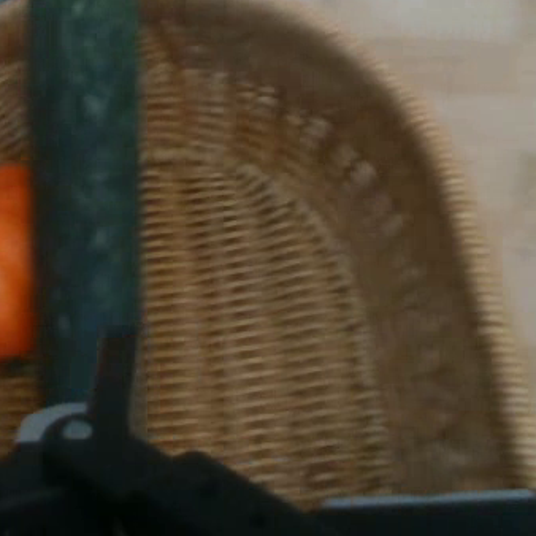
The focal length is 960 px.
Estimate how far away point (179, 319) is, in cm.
36.1
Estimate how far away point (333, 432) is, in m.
0.328
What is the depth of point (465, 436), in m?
0.283
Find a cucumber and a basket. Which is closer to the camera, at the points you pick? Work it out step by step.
Cucumber: pixel (83, 2), depth ≈ 30.7 cm
Basket: pixel (329, 344), depth ≈ 33.9 cm
Comparison: 30.7 < 33.9
Closer: cucumber
